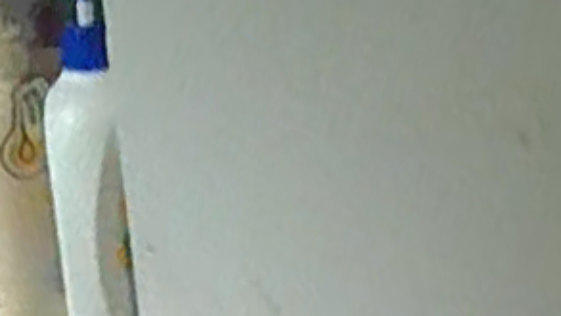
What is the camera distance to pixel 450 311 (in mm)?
643

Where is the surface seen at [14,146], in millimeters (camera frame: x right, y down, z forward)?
(-160, -7, 703)

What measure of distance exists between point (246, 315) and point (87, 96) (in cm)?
16.0

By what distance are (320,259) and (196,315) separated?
98 mm

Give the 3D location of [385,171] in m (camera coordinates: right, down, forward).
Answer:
(0.052, 0.007, 0.596)

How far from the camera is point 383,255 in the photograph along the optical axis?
25.27 inches

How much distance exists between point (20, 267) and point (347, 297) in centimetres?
21.1

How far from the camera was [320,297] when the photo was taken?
2.226 ft

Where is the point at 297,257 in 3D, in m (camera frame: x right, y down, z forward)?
(0.010, 0.056, 0.669)

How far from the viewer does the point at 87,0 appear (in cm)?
68.0

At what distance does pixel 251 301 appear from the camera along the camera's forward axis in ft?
2.29

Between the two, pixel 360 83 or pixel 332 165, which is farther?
pixel 332 165

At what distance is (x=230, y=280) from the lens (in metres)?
0.69

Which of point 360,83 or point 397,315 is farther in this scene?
point 397,315

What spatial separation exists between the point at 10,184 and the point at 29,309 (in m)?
0.09

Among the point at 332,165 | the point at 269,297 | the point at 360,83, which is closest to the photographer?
the point at 360,83

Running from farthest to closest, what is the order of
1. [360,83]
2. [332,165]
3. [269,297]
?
1. [269,297]
2. [332,165]
3. [360,83]

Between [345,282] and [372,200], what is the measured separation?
0.231 ft

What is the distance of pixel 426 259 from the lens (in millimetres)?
628

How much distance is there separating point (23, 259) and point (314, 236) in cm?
19.7

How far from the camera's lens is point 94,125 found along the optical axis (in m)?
0.69

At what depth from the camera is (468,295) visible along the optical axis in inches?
24.83
